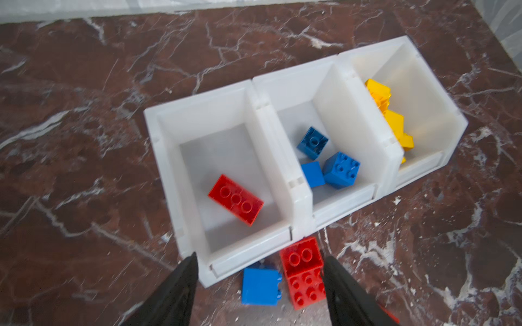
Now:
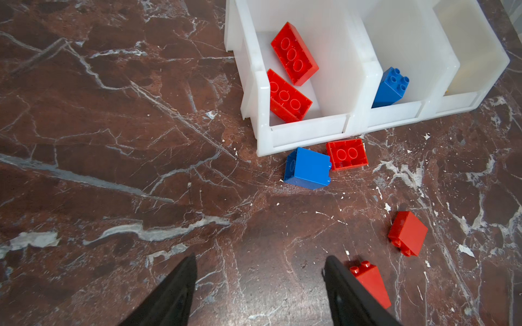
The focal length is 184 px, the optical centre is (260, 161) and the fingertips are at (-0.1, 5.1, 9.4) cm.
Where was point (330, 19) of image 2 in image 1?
[261, 135]
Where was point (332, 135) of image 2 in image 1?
[280, 245]
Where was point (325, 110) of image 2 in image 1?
[279, 206]
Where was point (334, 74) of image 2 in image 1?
[276, 182]
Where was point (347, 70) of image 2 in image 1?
[281, 186]
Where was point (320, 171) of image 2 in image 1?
[268, 291]
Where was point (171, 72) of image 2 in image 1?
[127, 202]
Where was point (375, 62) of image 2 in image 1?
[303, 185]
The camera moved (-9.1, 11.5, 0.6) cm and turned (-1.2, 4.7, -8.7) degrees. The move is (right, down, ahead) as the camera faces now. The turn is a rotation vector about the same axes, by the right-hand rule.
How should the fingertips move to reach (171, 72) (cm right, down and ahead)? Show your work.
In image 1: (127, 202)
Lens distortion: small, but non-square pixels can throw off triangulation
Depth by eye ~ 21.7 cm
Right of the camera ~ -10.5 cm
Down from the camera ~ -9.8 cm
Offset = (right, down, depth) - fingertips = (-10.5, -9.8, 21.7) - (-0.1, 5.1, 9.4) = (-10.4, -14.9, 12.3) cm
Would closing now pinch that exact spot? no
